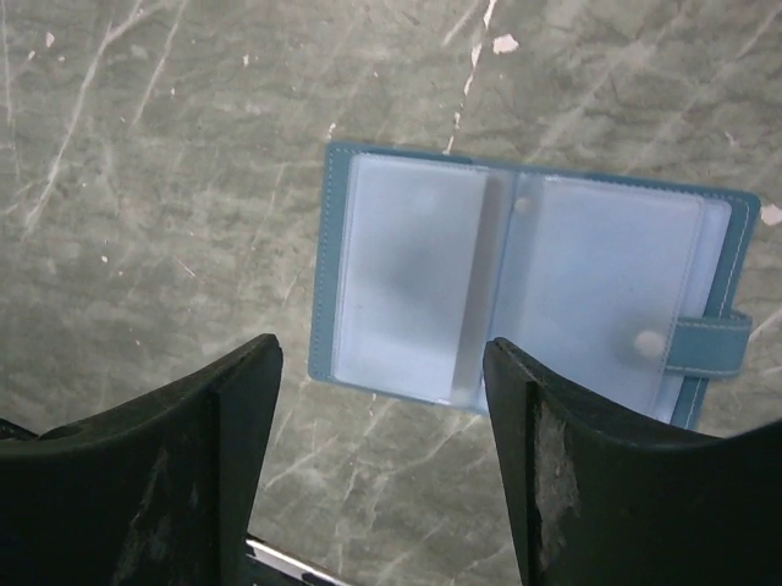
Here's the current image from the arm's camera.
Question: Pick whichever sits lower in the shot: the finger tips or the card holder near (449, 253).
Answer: the finger tips

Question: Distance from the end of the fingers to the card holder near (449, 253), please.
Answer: 5.5 centimeters

